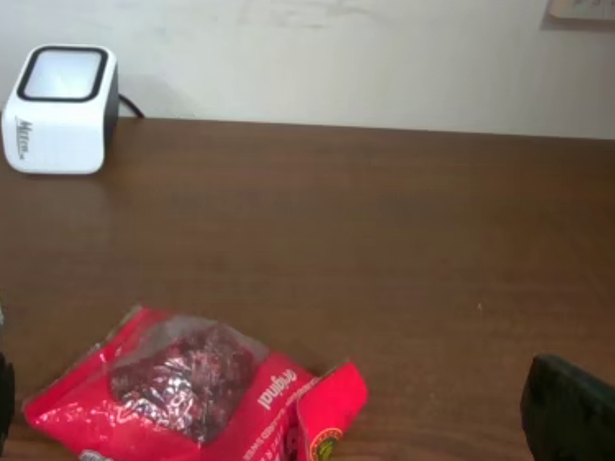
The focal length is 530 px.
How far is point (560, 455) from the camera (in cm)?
8.3
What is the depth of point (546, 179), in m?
0.546
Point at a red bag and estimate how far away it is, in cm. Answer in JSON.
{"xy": [181, 406], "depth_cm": 24.7}
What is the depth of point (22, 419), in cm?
27.2
